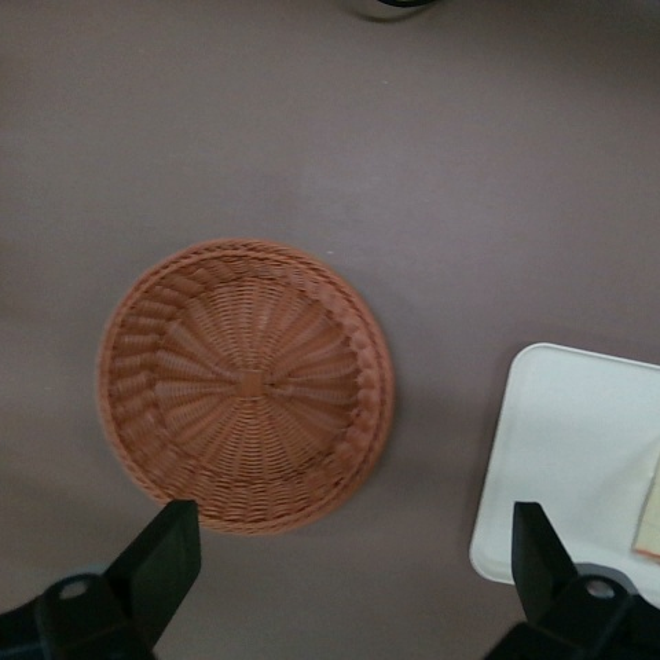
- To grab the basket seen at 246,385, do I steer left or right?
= left
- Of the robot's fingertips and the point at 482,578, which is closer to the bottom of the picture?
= the point at 482,578
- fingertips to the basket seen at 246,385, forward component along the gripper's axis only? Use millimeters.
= 389
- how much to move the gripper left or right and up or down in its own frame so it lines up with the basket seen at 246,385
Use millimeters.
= left by 145; down by 63
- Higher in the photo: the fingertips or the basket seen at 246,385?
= the basket seen at 246,385
